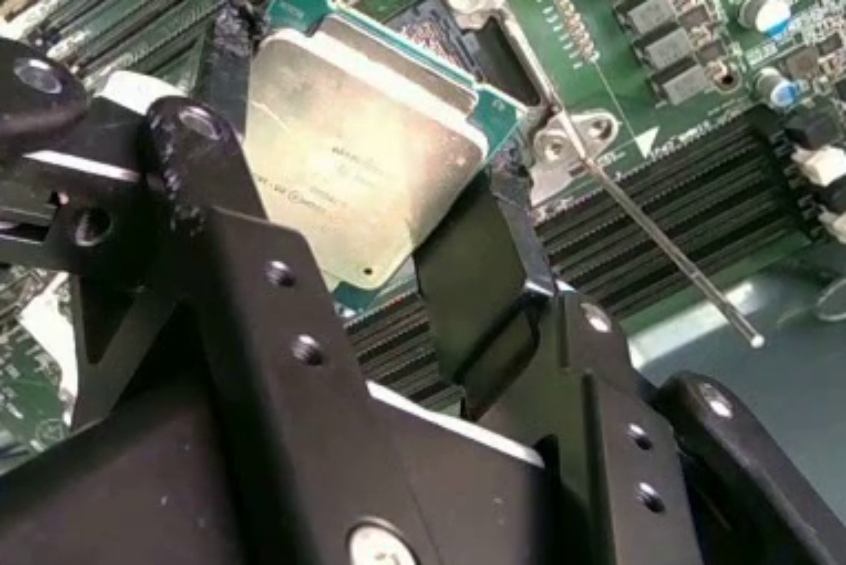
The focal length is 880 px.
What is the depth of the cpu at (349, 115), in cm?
14.5
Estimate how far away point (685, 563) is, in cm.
7.9
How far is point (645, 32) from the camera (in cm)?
20.2
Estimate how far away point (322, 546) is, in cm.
6.2
